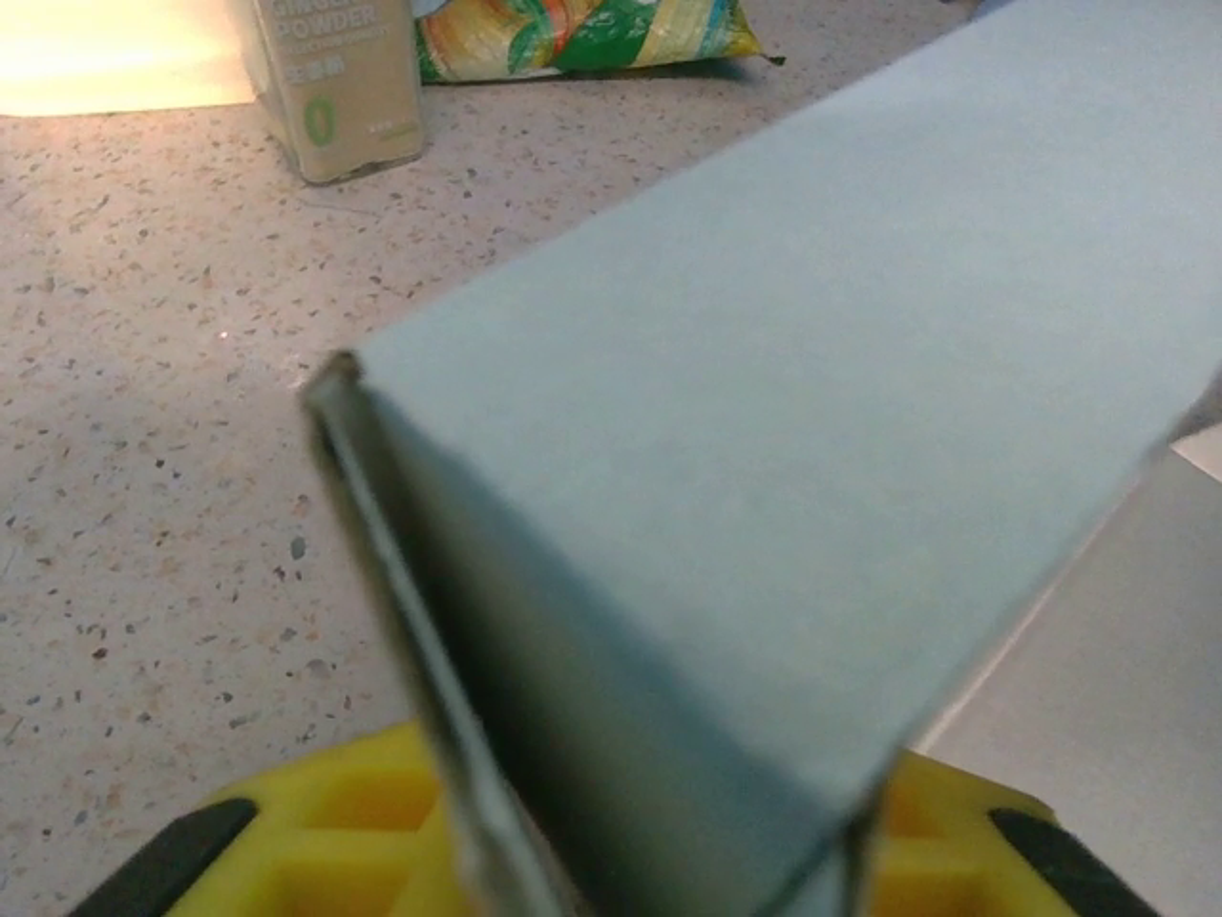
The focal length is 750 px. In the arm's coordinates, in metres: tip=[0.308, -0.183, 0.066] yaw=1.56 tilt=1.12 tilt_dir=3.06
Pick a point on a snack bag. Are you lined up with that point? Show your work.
Snack bag: at (472, 39)
Where the gripper would land if lowered straight down: (583, 819)
Error right in the picture: about -0.050 m
Error up in the picture: about 0.246 m
Picture right, in the arm's axes = (cos(yaw), sin(yaw)) = (cos(1.56), sin(1.56)) = (0.011, 1.000)
Picture up, in the arm's axes = (-sin(yaw), cos(yaw)) = (-1.000, 0.011)
Move = error right * picture right + error up * picture up = -0.050 * (0.011, 1.000) + 0.246 * (-1.000, 0.011) = (-0.247, -0.047) m
Target = tip + move = (0.308, -0.183) + (-0.247, -0.047) = (0.061, -0.230) m
Length of the move = sqrt((-0.247)^2 + (-0.047)^2) = 0.251 m
Lined up (within 0.02 m)? 0.251 >= 0.02, so no
